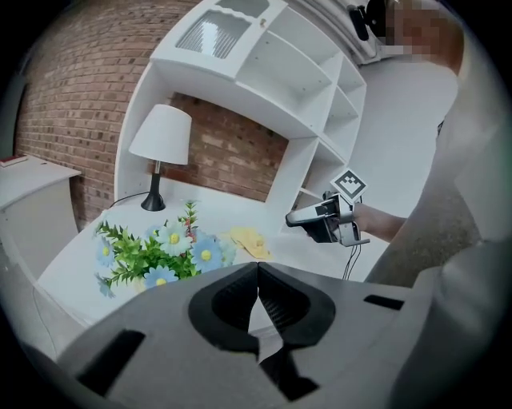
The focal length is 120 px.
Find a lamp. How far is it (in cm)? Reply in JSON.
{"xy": [162, 136], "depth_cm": 27.6}
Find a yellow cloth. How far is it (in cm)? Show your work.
Location: (248, 239)
Edge pixels: (246, 249), (260, 235)
Apparent size = √((260 - 246)² + (249 - 235)²) = 20 px
Physical size ≈ 6.7 cm
Distance from the camera = focal length · physical size / apparent size = 120 · 6.7 / 20 = 40.2 cm
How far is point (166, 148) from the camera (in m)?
0.295
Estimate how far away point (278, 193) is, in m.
0.665
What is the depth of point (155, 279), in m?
0.087
